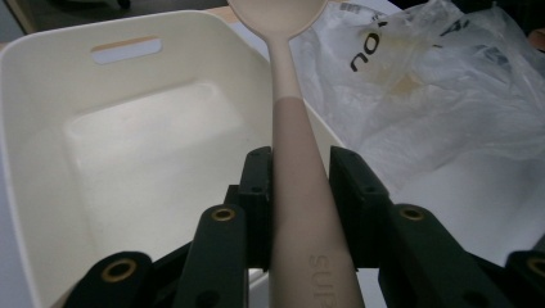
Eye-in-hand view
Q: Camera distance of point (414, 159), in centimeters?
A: 33.6 cm
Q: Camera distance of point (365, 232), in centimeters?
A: 7.5 cm
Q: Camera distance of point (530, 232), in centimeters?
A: 29.6 cm
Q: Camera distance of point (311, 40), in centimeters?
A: 45.8 cm
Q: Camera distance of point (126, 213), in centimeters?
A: 25.2 cm
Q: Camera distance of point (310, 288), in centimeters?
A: 6.2 cm
